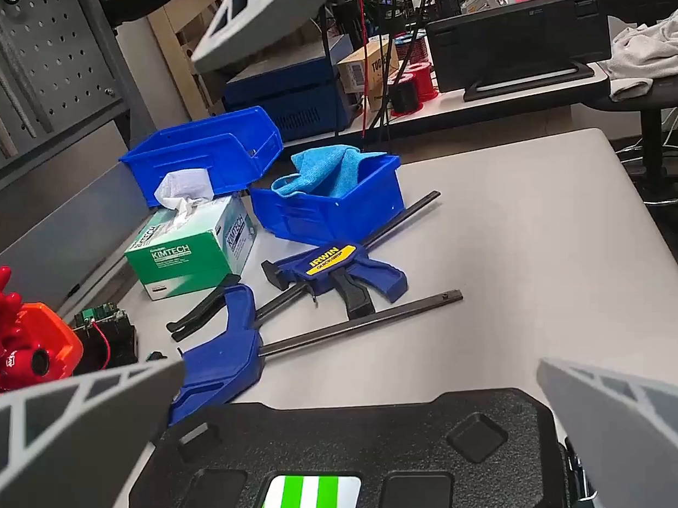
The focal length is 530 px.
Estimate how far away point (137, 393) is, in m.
0.094
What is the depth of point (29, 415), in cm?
7.6
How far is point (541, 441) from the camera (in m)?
0.214
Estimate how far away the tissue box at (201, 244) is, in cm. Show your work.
Real size: about 16.0 cm
Endpoints: (127, 260), (255, 234)
Apparent size = sqrt((255 - 127)^2 + (260 - 234)^2) = 131 px
Depth = focal length * real size / apparent size = 530 * 16.0 / 131 = 64.7 cm
